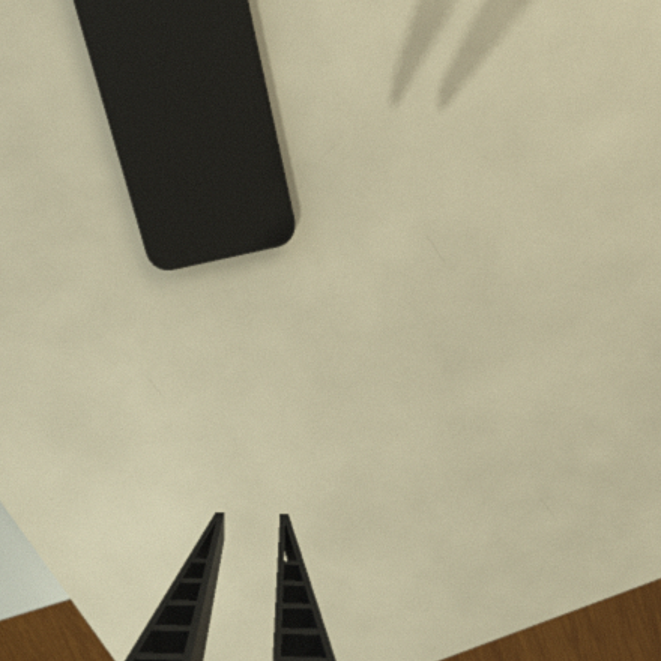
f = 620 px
Q1. relative position of the spot at x=310, y=125 wrt fingertips in gripper coords
A1. Right by 1.9cm / up by 11.4cm / forward by 14.5cm

Q2. Would a 32cm advance of the TCP along its approach vector fall short of the phone at pixel x=190, y=126? True or false?
A2. False

Q3. How far forward, along the gripper's axis, is the spot at x=454, y=24 from the tips of the jaws?
A3. Approx. 14.4cm

Q4. Should the gripper go up or down in the onboard camera view so it's aimed squarely at the phone at pixel x=190, y=126?
A4. Up

Q5. Measure the gap from the fingertips to the spot at x=74, y=206.
A5. Approx. 19.0cm

